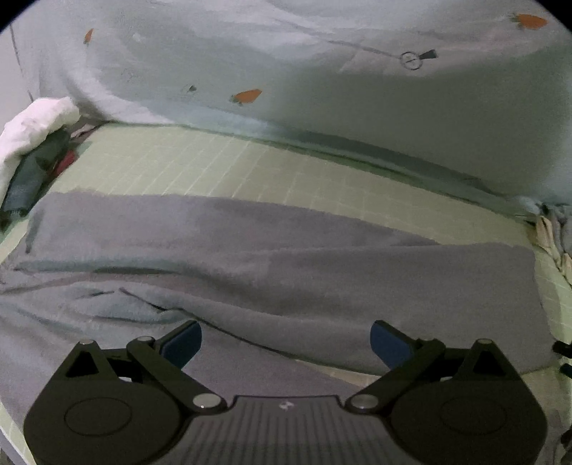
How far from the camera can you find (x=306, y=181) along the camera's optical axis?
432 millimetres

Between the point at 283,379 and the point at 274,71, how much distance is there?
0.431 m

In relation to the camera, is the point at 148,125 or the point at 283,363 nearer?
the point at 283,363

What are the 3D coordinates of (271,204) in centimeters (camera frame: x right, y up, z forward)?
(-2.4, 8.4, 37.6)

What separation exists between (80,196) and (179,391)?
51.8cm

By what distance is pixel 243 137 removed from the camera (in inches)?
19.56

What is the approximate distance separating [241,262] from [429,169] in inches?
15.34

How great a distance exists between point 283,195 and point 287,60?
220 millimetres

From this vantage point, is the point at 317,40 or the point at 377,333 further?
the point at 317,40

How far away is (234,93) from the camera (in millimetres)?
405

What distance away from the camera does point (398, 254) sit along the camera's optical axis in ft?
1.152

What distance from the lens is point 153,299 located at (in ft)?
0.843

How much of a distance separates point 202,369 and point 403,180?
1.493 feet

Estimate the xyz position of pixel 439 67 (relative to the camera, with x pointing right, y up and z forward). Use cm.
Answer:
(21.5, 27.8, 26.0)

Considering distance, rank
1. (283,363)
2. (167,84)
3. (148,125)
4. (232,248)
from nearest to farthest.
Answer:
1. (283,363)
2. (232,248)
3. (167,84)
4. (148,125)

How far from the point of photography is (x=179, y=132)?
50.8 cm

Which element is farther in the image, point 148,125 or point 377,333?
point 148,125

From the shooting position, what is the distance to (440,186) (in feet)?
1.477

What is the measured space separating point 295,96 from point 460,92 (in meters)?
0.267

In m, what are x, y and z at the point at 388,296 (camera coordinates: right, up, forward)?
(0.126, -0.041, 0.319)

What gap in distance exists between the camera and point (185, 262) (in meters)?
0.291

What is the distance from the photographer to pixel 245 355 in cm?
26.2

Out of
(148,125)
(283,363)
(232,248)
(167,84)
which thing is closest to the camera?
(283,363)
